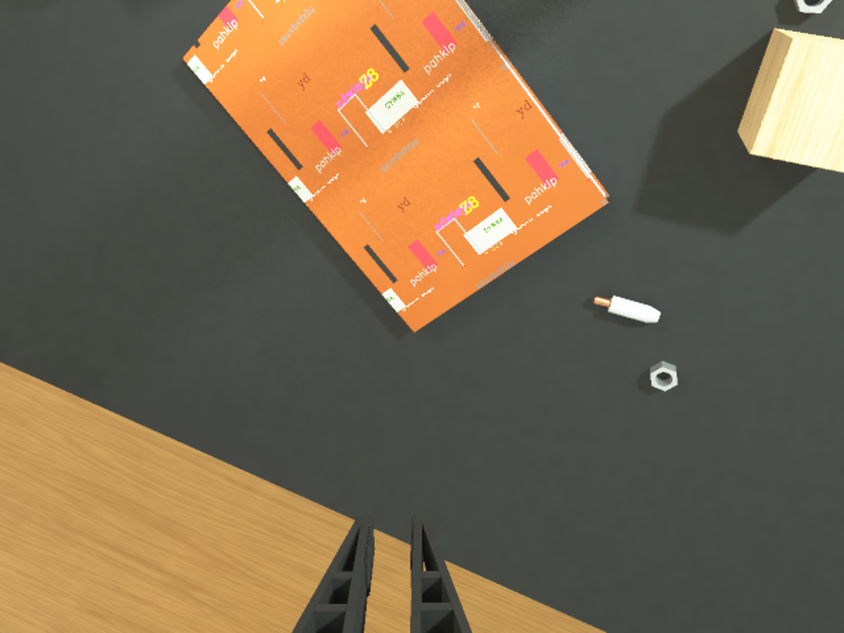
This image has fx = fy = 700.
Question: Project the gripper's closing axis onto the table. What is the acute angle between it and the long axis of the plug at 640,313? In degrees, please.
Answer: 12°

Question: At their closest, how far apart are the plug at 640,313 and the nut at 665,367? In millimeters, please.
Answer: 32 millimeters

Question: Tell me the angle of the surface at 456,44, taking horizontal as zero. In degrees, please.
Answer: 0°

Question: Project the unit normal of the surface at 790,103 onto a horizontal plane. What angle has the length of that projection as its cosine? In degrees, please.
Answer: 90°

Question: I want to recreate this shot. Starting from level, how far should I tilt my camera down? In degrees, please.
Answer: 59°

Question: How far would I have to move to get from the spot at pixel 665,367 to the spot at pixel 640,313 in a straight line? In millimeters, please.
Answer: 44 millimeters

